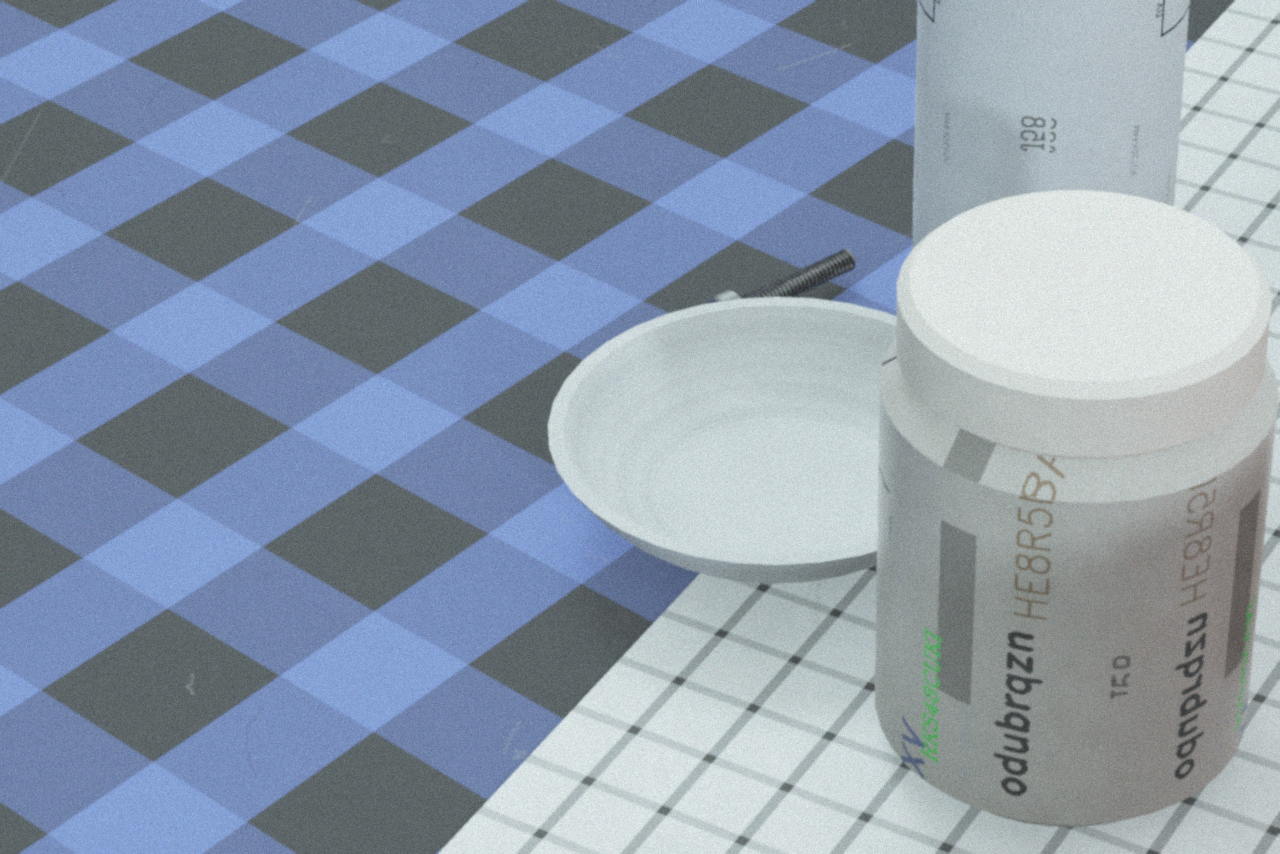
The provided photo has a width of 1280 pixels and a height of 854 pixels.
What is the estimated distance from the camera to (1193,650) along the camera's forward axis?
1.791 ft

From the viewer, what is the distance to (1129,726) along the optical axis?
0.550 m

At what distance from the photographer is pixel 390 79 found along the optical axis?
788 millimetres

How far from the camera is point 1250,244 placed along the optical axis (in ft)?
2.353

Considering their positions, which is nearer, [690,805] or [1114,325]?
[1114,325]

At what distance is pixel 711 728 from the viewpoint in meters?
0.594

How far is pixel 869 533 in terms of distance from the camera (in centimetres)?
63.2

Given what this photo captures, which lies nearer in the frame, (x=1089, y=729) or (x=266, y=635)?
(x=1089, y=729)

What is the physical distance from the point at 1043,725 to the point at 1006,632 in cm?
1.9

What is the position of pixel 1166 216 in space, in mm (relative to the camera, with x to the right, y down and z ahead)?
(87, -35, 552)

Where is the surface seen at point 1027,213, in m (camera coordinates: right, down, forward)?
(0.064, -0.036, 0.554)

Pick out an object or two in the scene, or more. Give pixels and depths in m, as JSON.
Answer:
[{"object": "jar", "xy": [1072, 506], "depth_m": 0.523}]

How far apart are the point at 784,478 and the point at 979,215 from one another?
0.107 meters

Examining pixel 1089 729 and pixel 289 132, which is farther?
pixel 289 132

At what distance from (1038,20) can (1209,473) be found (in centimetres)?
12.6

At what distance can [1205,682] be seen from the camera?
553mm

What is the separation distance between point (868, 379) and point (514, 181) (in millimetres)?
122

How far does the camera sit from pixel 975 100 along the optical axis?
636mm
